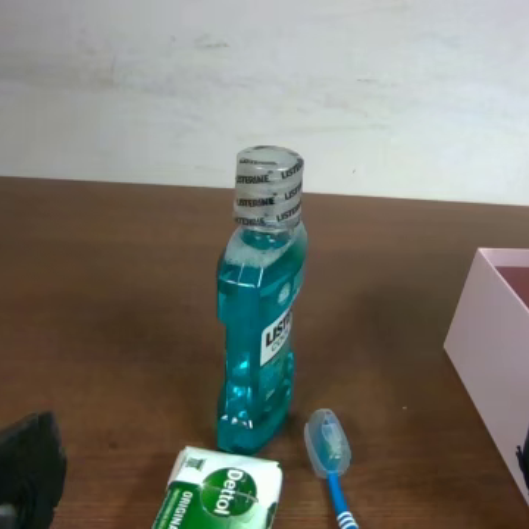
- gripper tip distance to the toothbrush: 7.6 inches.
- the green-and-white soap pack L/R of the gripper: Left.
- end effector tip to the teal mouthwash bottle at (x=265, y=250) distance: 5.3 inches.
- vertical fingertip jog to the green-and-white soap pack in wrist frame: 4.9 inches down.
